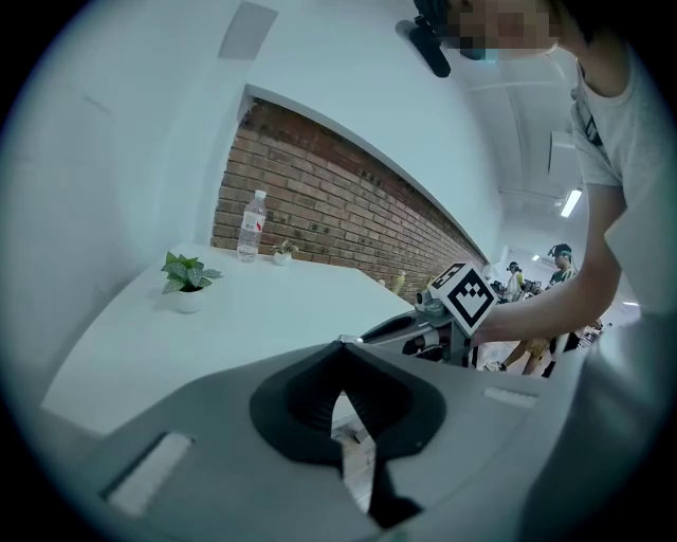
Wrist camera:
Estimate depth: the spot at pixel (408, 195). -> 1143 millimetres from the camera.
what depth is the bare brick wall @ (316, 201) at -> 818 millimetres or so.
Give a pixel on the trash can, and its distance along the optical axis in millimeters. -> No trash can in view, so I can't say.
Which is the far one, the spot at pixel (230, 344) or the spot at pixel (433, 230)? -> The spot at pixel (433, 230).
